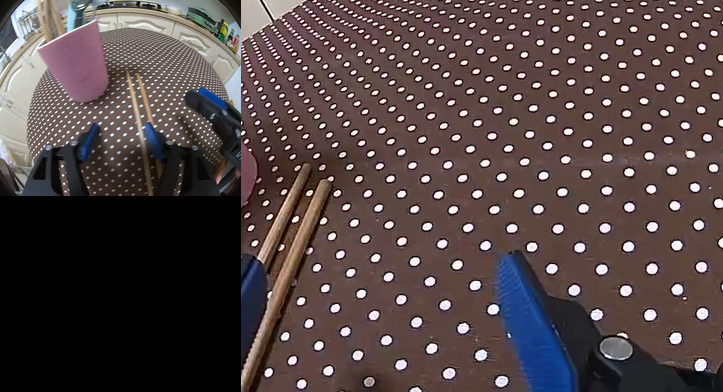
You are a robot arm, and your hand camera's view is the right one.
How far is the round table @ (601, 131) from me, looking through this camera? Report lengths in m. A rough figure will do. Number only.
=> 0.19
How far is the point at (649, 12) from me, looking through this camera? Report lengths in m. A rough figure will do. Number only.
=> 0.23
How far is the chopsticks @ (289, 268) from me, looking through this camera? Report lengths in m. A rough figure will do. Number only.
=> 0.17
